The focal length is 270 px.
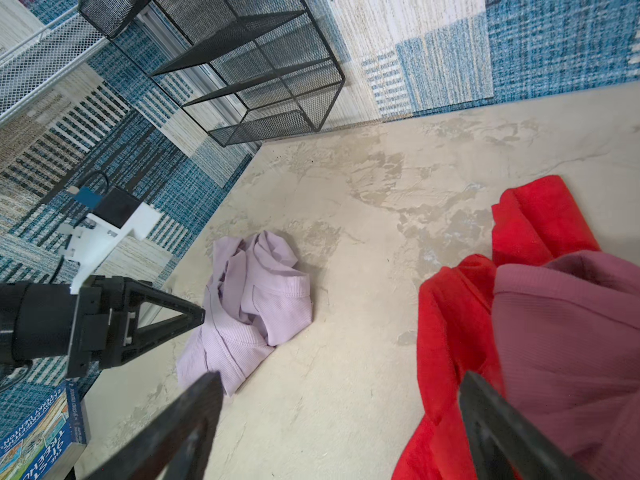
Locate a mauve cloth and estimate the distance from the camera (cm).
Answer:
(605, 353), 11.3 cm

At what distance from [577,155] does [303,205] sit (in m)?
0.385

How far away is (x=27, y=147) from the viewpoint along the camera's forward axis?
0.533m

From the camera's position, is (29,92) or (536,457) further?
(29,92)

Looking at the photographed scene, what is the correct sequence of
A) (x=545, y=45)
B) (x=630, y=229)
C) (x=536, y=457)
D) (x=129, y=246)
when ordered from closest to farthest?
(x=536, y=457)
(x=630, y=229)
(x=545, y=45)
(x=129, y=246)

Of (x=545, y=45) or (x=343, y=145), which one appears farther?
(x=343, y=145)

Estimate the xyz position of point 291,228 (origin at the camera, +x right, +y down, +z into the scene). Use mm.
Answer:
(-48, -19, 484)

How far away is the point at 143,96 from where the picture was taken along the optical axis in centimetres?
64.3

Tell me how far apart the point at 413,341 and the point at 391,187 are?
213 millimetres

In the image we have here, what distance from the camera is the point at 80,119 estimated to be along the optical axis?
57.7 centimetres

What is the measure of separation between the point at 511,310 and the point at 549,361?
0.033 metres

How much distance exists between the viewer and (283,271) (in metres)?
0.387

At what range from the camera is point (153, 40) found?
0.641 metres

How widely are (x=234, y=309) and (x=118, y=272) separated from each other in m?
0.436

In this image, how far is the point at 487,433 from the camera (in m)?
0.076

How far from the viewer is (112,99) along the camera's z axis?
0.607 m

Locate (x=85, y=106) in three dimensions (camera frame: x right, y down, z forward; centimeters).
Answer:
(-46.7, -25.2, 57.9)

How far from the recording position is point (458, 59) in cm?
37.8

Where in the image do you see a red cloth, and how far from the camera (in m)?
[451, 332], 0.168 m
